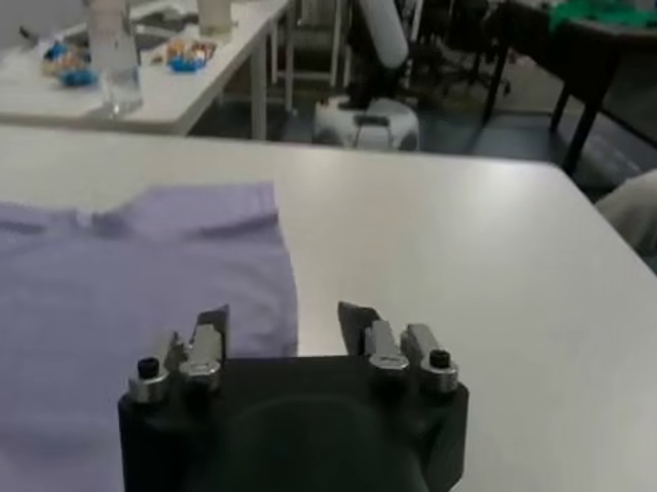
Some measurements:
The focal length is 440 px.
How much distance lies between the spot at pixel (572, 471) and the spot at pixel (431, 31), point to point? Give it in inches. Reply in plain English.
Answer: The distance from the spot at pixel (572, 471) to the spot at pixel (431, 31) is 147.7 in.
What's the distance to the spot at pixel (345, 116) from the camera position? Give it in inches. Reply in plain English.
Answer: The camera sees the spot at pixel (345, 116) at a depth of 90.0 in.
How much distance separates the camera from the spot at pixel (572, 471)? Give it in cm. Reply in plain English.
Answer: Seen from the camera, the spot at pixel (572, 471) lies at a depth of 29.0 cm.
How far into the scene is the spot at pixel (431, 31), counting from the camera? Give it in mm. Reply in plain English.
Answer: The estimated depth of the spot at pixel (431, 31) from the camera is 3514 mm.
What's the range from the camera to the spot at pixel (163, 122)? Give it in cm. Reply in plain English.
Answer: Along the camera's viewing axis, the spot at pixel (163, 122) is 72.3 cm out.
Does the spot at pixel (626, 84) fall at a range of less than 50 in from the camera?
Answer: No.
